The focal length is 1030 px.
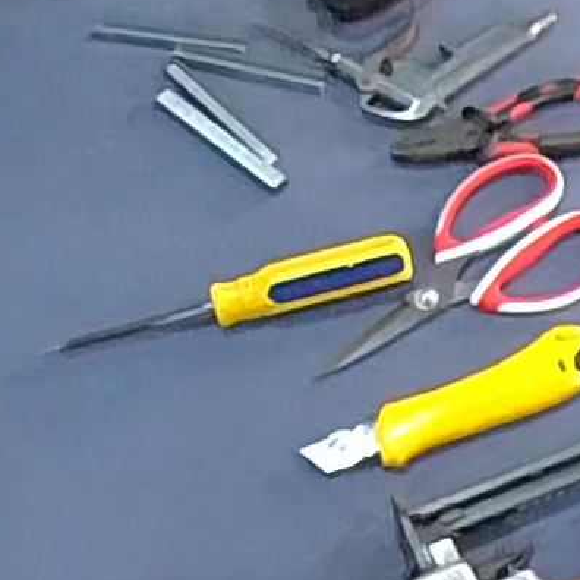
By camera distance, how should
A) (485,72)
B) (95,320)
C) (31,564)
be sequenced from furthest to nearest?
(485,72)
(95,320)
(31,564)

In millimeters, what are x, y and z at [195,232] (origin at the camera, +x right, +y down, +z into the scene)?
(-56, -34, 628)

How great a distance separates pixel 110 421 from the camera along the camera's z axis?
0.57 m

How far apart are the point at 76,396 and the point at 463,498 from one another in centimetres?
21.9

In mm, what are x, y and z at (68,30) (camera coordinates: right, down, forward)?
(-144, -169, 708)

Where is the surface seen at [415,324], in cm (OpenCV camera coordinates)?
(7.1, 2.0, 58.5)

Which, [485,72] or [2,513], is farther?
[485,72]

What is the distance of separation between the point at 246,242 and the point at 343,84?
0.425ft

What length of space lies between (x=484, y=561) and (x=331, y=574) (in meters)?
0.08

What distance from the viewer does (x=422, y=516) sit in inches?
20.04

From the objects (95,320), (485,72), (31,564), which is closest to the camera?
(31,564)

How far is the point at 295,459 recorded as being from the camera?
548mm

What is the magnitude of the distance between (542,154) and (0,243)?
33.1 cm

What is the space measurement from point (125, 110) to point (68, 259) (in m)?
0.11

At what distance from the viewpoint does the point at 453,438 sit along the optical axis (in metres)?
0.55

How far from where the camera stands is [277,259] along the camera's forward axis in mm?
595

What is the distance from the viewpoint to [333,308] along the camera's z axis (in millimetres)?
590

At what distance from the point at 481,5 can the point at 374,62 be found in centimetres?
8.9

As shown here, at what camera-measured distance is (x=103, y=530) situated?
0.54m

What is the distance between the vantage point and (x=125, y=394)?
1.883 ft

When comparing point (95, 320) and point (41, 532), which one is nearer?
point (41, 532)

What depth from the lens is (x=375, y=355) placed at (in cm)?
58.1

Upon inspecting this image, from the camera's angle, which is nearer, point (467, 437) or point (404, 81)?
point (467, 437)
